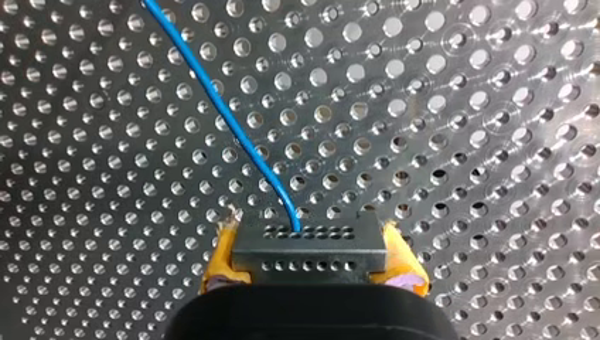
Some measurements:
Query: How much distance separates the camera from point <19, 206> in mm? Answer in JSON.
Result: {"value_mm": 311}
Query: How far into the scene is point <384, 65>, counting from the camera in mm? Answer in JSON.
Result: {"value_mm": 219}
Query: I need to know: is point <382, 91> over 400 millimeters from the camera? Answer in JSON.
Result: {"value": false}
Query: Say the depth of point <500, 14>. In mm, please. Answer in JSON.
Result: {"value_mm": 200}
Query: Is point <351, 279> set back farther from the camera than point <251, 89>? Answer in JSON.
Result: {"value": false}
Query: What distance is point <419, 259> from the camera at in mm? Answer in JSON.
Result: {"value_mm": 255}
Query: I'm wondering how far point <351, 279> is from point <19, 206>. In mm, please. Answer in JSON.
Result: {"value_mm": 295}
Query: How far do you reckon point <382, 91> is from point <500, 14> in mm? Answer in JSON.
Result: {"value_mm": 63}
